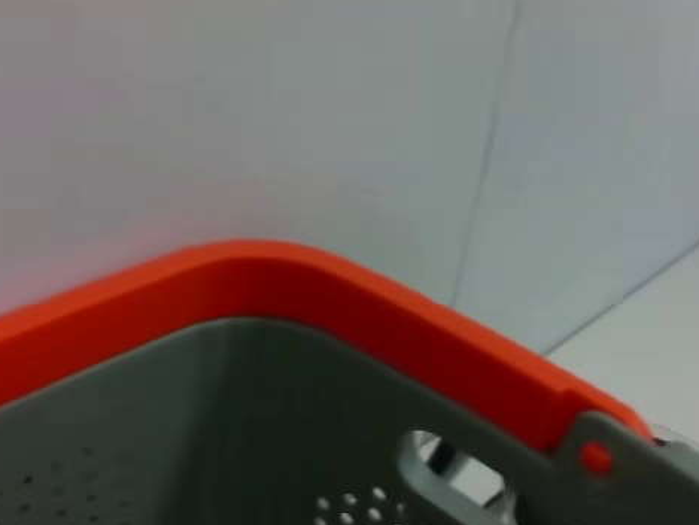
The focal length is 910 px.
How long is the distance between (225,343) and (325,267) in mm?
42

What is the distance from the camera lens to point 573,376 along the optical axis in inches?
9.62

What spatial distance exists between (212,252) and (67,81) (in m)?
0.071

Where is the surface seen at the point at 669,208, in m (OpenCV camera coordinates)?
(0.199, -0.034, 0.574)

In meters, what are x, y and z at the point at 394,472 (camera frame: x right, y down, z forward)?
(0.014, 0.066, 0.285)

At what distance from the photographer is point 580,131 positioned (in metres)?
0.433

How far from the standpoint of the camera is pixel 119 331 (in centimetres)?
26.0

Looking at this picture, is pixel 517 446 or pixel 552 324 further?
pixel 552 324

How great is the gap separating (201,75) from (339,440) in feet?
0.403

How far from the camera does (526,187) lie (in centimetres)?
42.3

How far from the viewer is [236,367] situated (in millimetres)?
290

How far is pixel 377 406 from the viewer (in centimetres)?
27.7

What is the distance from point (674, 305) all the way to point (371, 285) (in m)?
0.388

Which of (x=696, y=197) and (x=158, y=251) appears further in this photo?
(x=696, y=197)

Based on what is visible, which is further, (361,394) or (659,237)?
(659,237)

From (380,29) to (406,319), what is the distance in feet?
0.323

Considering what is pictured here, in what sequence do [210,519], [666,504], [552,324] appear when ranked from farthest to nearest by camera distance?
[552,324]
[210,519]
[666,504]

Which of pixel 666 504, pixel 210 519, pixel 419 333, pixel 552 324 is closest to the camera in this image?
pixel 666 504

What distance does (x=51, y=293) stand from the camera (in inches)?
9.80

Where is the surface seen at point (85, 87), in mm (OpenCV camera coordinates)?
(-66, -44, 227)

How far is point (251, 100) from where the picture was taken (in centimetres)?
26.9

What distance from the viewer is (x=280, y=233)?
0.309 metres

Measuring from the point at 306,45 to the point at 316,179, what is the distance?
0.050m
